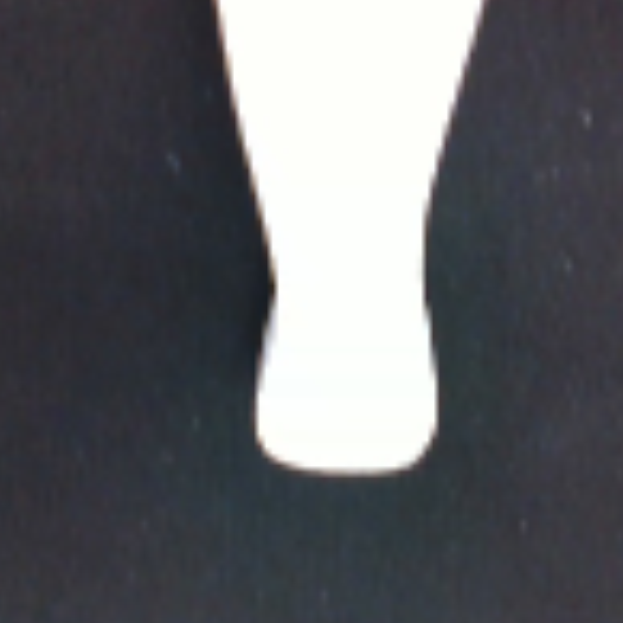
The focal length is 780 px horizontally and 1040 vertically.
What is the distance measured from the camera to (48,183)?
10.6cm

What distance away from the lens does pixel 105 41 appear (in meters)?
0.099

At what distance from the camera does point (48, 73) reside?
3.97 inches

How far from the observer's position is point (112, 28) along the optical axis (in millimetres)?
99

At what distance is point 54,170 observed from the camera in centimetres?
10.5

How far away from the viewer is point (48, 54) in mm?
100
